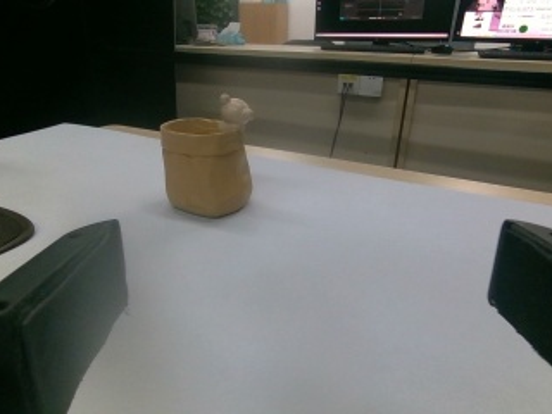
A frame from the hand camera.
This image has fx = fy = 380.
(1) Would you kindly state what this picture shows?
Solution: The picture shows a tan container decorated with a small pale figure, standing on a white table between the dark fingers of a gripper in an office-like room.
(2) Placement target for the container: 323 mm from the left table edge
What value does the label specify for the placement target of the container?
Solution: The label specifies 323 mm from the left table edge.
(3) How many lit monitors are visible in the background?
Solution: Two lit monitors are visible in the background.
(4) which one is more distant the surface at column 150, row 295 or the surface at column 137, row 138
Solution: surface at column 137, row 138
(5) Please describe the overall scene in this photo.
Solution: A tan, pot-like container with a small pale figure on its rim stands on a white tabletop, with dark gripper fingers visible at the left and right edges. Behind the table, there is another desk surface with lit monitors, and a power outlet with a cable is mounted on the panel below it.
